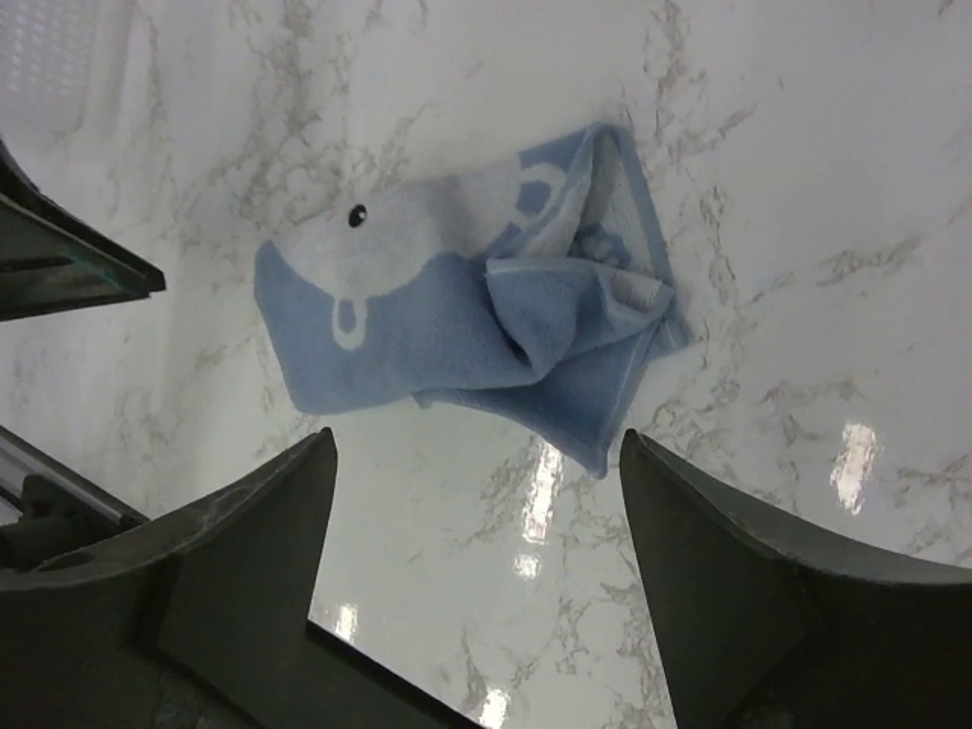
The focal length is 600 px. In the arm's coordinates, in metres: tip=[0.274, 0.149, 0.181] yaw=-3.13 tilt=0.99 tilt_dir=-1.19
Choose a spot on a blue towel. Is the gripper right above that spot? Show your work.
Blue towel: at (504, 287)
Spot straight below the gripper: (641, 413)
Gap right in the image ≈ -0.052 m
Gap up in the image ≈ 0.062 m
Image right, in the arm's axes = (cos(yaw), sin(yaw)) = (cos(-3.13), sin(-3.13)) = (-1.000, -0.012)
Image up, in the arm's axes = (-sin(yaw), cos(yaw)) = (0.012, -1.000)
Move = gap right × image right + gap up × image up = -0.052 × (-1.000, -0.012) + 0.062 × (0.012, -1.000) = (0.053, -0.061) m
Goal = tip + move = (0.274, 0.149) + (0.053, -0.061) = (0.327, 0.088) m
Distance to move = √(0.053² + (-0.061)²) = 0.081 m
Lined up (within 0.02 m)? 0.081 ≥ 0.02, so no
